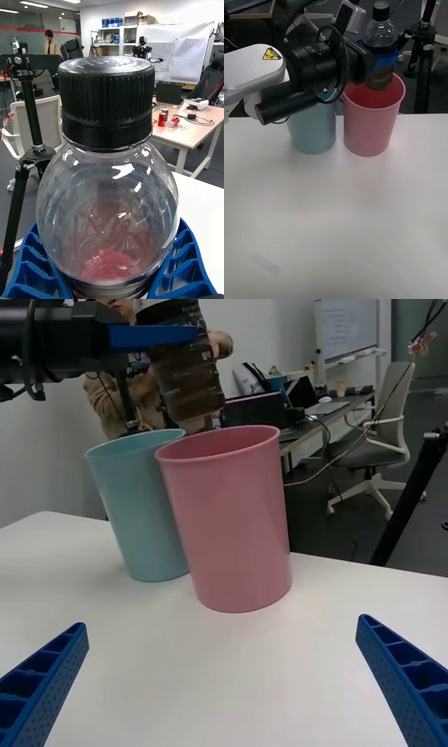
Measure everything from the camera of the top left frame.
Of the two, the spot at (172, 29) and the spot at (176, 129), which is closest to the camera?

The spot at (176, 129) is closer to the camera.

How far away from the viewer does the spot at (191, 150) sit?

Somewhere near 261 cm.

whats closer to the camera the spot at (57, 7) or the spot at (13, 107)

It's the spot at (13, 107).

